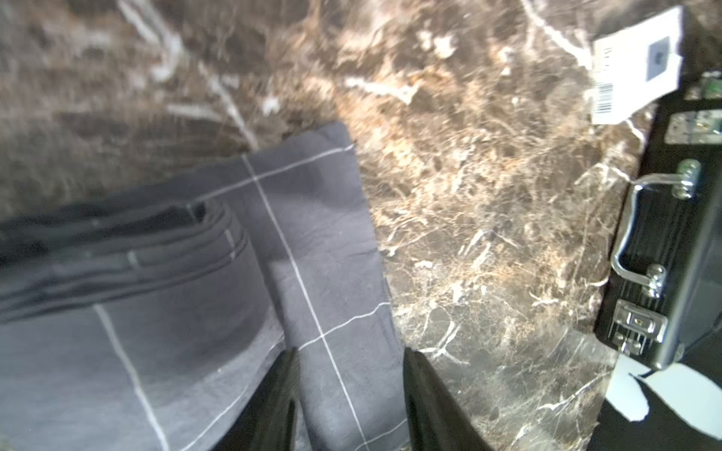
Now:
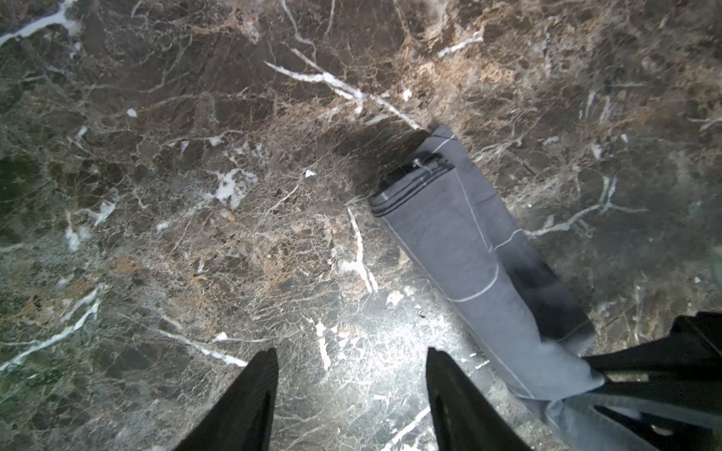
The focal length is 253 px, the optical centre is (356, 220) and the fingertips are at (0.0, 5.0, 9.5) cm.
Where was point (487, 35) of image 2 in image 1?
[416, 101]
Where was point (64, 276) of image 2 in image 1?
out of view
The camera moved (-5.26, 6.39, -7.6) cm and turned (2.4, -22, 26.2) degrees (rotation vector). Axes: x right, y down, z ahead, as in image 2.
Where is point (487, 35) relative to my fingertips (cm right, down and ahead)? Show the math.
In image 1: (416, 101)
Lens distortion: small, but non-square pixels can throw off triangulation
Depth by eye ≈ 21.3 cm
Right of the camera ≈ 11.0 cm
Down from the camera ≈ -14.7 cm
Offset = (right, down, depth) - fingertips = (11.0, -14.7, 21.3) - (0.0, 5.0, 9.5) = (11.0, -19.7, 11.8) cm
If I closed now, would that point be between the fingertips? no
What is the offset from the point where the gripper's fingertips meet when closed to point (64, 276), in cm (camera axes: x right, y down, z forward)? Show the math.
In image 1: out of view, so can't triangulate
Depth by eye ≈ 18.7 cm
Right of the camera ≈ -21.8 cm
Down from the camera ≈ 3.9 cm
Offset = (right, down, depth) - fingertips = (-21.8, 3.9, 18.7) - (0.0, 5.0, 9.5) = (-21.8, -1.1, 9.2) cm
If I closed now, would that point be between the fingertips? no
